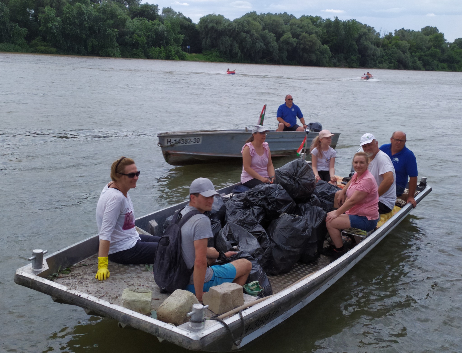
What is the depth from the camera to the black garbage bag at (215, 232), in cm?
461.5
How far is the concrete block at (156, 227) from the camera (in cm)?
511.7
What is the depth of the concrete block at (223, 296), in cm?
339.1
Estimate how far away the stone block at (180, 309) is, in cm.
314.5
